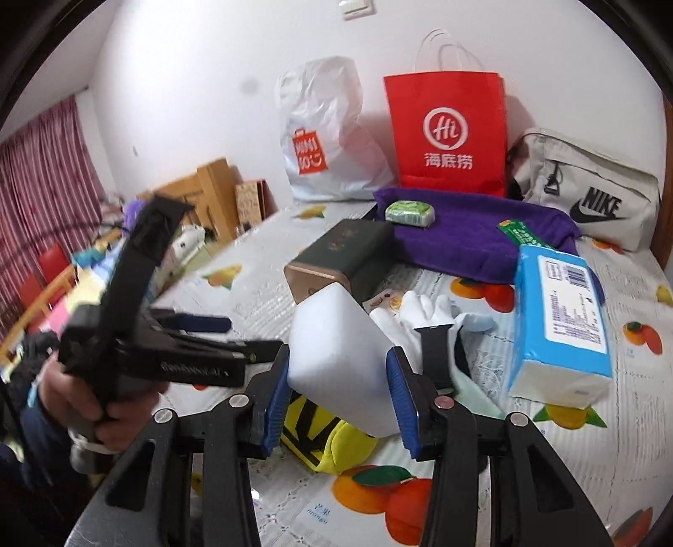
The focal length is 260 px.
What's the depth of pixel x=225, y=359 in this frame?
[A] 8 centimeters [B] 13 centimeters
B
What depth would a depth sensor at the camera report for pixel x=306, y=206?
[A] 58 centimeters [B] 29 centimeters
A
Order pixel x=389, y=373 and pixel x=504, y=355 by distance to the camera: which is closest?
[A] pixel x=504, y=355 [B] pixel x=389, y=373
B
Which sits closer to the camera, pixel x=456, y=380 or pixel x=296, y=203, in this frame?
[A] pixel x=296, y=203 [B] pixel x=456, y=380
B
How far is pixel x=504, y=355 located from pixel x=306, y=206?
[A] 450 centimeters [B] 51 centimeters [C] 105 centimeters [D] 218 centimeters
B
What's the distance from my viewpoint to pixel x=431, y=157?
[A] 20 centimeters [B] 97 centimeters [C] 9 centimeters [D] 44 centimeters
D
So how far is pixel x=389, y=373 from pixel x=296, y=203?
[A] 59 centimeters [B] 278 centimeters [C] 128 centimeters
A
